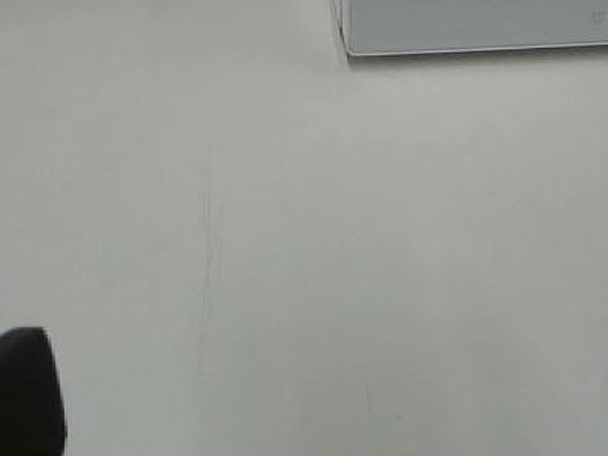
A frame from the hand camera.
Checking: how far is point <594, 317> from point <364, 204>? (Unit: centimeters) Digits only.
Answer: 14.4
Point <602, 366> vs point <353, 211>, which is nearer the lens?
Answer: point <602, 366>
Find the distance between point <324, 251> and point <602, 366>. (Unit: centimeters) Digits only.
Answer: 15.9
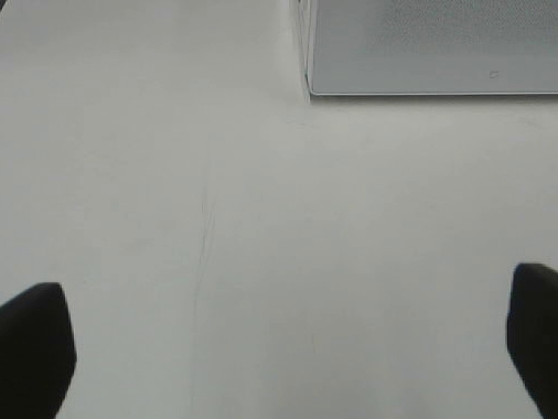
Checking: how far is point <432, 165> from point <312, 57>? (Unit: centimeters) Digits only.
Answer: 14.5
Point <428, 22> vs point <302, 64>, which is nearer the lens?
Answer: point <428, 22>
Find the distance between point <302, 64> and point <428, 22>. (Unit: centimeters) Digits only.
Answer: 14.6
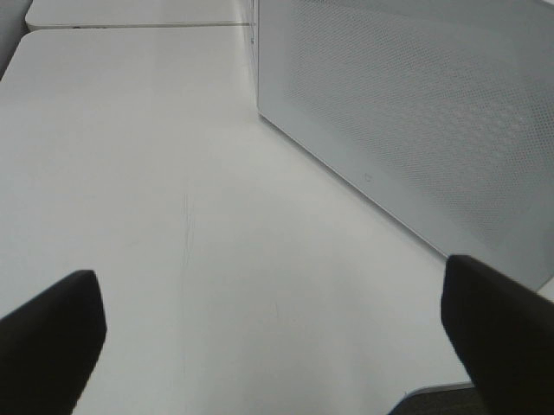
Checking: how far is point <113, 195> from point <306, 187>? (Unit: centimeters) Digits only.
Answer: 20.4
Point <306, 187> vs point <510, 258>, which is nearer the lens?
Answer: point <510, 258>
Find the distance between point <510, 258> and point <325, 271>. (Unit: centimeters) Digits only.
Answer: 15.3
